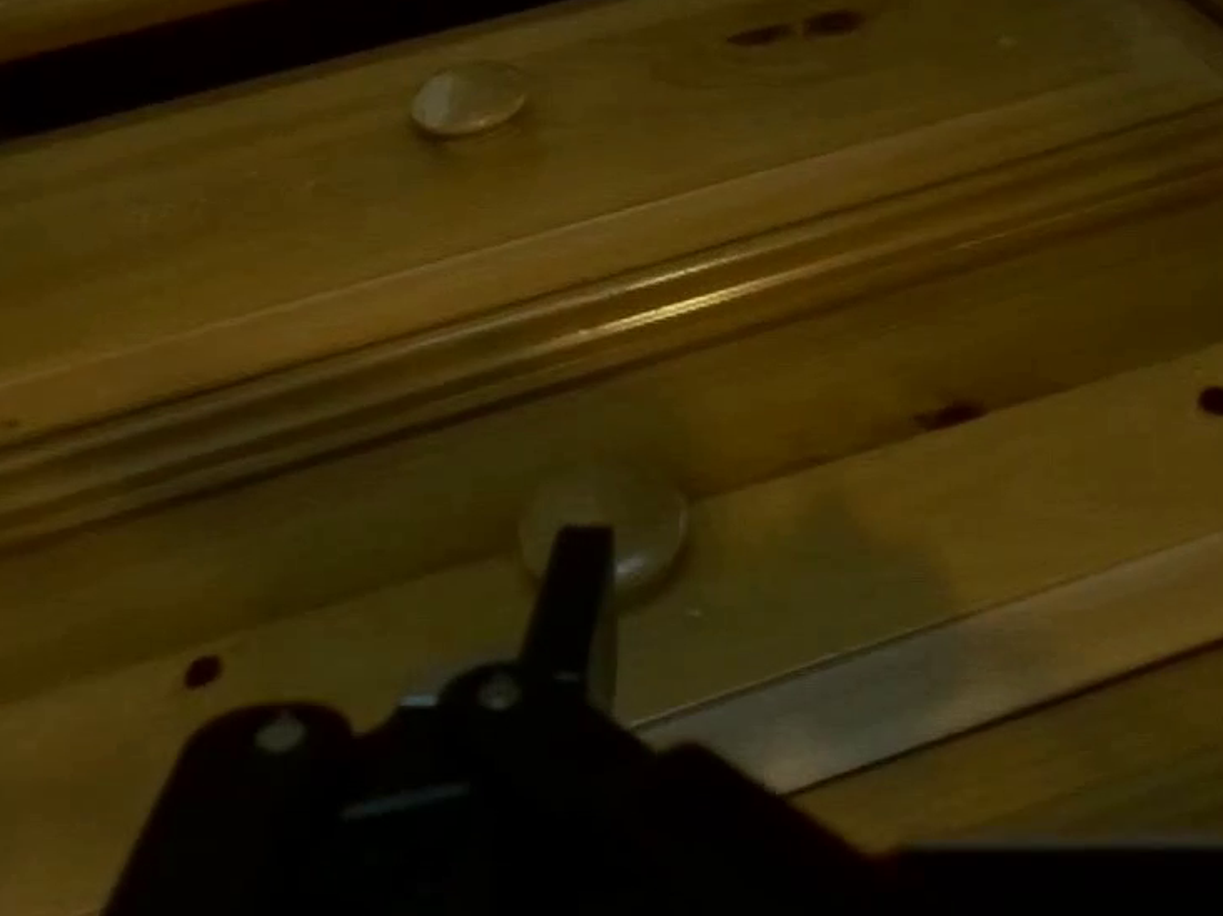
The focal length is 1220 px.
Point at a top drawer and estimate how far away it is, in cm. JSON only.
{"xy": [32, 287], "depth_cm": 43.0}
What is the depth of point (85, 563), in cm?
35.5
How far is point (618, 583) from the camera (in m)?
0.313
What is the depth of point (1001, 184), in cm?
41.0
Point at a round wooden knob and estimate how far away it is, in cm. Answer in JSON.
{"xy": [469, 100], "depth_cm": 45.7}
